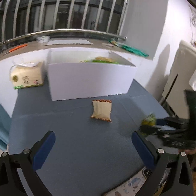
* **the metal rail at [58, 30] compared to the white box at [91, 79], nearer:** white box
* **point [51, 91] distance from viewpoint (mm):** 235
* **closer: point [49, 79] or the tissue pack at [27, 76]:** point [49, 79]
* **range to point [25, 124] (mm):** 176
